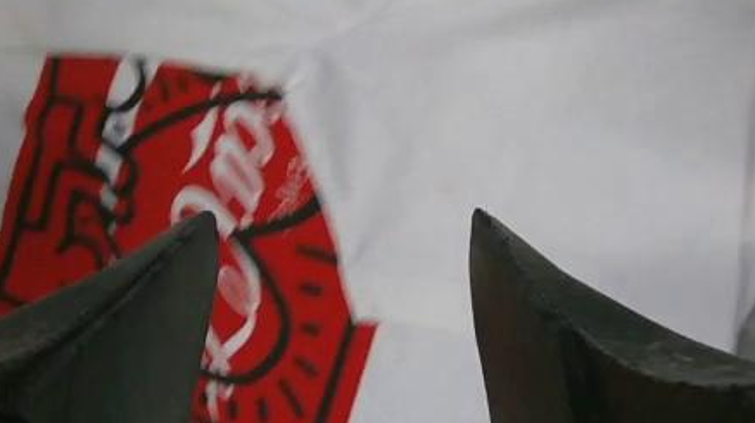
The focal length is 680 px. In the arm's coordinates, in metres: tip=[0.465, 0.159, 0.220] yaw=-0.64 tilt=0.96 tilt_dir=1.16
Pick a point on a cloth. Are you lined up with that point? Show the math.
Cloth: at (33, 87)
Going straight down, the gripper lands at: (484, 202)
Offset right in the image ≈ -0.285 m
Offset up in the image ≈ 0.070 m
Image right, in the arm's axes = (cos(yaw), sin(yaw)) = (cos(-0.64), sin(-0.64)) = (0.802, -0.597)
Image up, in the arm's axes = (-sin(yaw), cos(yaw)) = (0.597, 0.802)
Move = offset right · image right + offset up · image up = -0.285 · (0.802, -0.597) + 0.070 · (0.597, 0.802) = (-0.187, 0.226) m
Target = tip + move = (0.465, 0.159) + (-0.187, 0.226) = (0.278, 0.385) m
Length of the move = √((-0.187)² + 0.226²) = 0.293 m
Lined up (within 0.02 m)? 0.293 ≥ 0.02, so no
